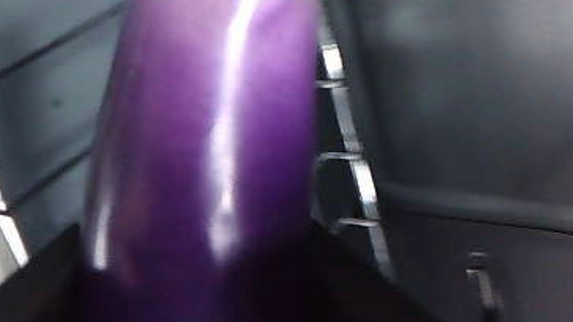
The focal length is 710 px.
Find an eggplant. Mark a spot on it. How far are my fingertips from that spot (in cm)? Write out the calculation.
Where the fingertips would meet: pixel (195, 246), depth ~ 12.3 cm
Eggplant: pixel (217, 157), depth ~ 9.1 cm
Ahead = object depth - fingertip depth = 9.1 - 12.3 = -3.2 cm
Right of the fingertips ~ 0.3 cm
Down from the fingertips ~ -1.9 cm
Distance = sqrt(ahead**2 + right**2 + down**2) = sqrt((-3.2)**2 + 0.3**2 + (-1.9)**2) = 3.7 cm
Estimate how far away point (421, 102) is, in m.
0.265
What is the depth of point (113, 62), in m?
0.101
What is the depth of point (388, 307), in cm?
8.9
